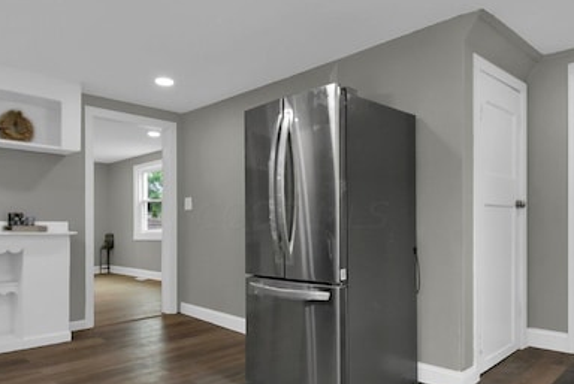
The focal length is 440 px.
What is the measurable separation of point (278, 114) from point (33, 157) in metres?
2.77

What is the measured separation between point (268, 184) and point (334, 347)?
3.31 feet

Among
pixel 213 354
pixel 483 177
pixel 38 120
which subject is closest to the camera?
pixel 483 177

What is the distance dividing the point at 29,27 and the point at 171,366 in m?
2.56

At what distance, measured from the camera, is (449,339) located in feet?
8.81

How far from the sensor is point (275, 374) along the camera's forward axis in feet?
8.41

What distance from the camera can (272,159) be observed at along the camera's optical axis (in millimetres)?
2613

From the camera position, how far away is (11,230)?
12.3ft

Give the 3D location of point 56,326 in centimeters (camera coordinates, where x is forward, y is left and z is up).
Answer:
(386, 205, -120)

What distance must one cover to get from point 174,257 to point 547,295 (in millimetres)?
3822

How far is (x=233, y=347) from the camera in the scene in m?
3.73

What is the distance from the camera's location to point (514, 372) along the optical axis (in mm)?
2927

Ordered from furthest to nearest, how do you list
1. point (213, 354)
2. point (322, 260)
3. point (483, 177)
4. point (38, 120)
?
point (38, 120), point (213, 354), point (483, 177), point (322, 260)

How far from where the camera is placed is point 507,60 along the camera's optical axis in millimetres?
3247

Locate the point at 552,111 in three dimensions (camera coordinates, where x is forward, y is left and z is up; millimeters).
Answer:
(3488, -2109, 634)

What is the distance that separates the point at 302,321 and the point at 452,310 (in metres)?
0.98

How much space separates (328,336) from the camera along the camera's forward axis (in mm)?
2323

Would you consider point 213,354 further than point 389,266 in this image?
Yes

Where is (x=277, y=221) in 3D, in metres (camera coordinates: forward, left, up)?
(2.58, 0.06, -0.18)

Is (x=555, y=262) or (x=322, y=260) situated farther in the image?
(x=555, y=262)

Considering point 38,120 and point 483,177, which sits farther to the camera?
point 38,120

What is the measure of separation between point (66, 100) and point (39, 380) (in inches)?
96.2

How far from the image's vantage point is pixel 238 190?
4.40 metres
